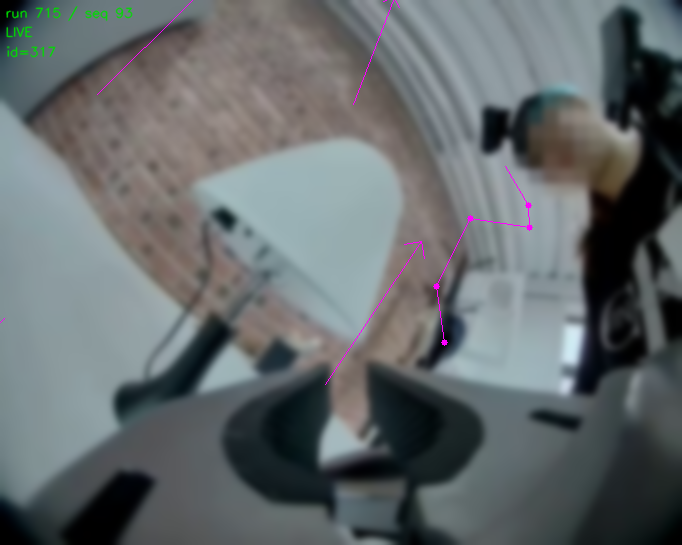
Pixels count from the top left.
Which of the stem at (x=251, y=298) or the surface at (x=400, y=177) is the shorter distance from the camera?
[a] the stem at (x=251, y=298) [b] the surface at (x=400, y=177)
a
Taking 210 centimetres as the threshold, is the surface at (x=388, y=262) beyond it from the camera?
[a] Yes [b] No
b
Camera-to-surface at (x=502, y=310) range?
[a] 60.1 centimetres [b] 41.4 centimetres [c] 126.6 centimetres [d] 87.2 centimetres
d
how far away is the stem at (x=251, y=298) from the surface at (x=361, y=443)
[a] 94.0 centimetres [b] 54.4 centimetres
b
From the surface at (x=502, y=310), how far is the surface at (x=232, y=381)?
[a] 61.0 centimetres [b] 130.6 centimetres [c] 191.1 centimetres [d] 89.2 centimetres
b
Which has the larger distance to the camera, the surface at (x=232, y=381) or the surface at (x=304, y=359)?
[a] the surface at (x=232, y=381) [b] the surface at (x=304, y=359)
b
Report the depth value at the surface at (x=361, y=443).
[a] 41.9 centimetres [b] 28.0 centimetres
a
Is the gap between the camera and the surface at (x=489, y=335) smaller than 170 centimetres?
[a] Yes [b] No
a
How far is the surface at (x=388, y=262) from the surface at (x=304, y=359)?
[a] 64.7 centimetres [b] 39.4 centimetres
a
